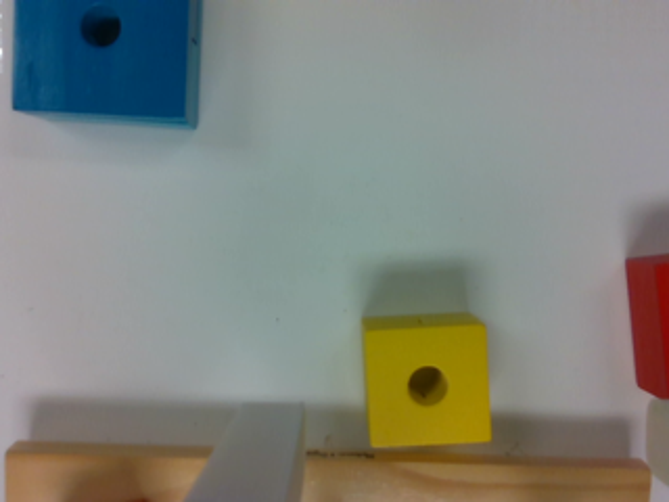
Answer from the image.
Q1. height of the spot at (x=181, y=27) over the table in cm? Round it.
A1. 3 cm.

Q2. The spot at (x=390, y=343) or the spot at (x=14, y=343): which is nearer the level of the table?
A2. The spot at (x=14, y=343).

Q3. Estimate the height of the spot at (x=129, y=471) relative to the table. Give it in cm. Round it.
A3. 2 cm.

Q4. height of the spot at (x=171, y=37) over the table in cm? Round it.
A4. 3 cm.

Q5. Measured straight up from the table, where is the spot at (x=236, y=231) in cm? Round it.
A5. 0 cm.

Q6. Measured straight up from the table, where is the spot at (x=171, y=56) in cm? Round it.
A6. 3 cm.

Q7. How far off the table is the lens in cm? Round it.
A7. 29 cm.

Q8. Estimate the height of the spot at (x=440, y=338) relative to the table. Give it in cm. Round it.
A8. 3 cm.

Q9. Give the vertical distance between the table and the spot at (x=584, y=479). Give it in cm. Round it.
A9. 2 cm.

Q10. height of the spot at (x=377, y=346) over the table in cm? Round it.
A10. 3 cm.

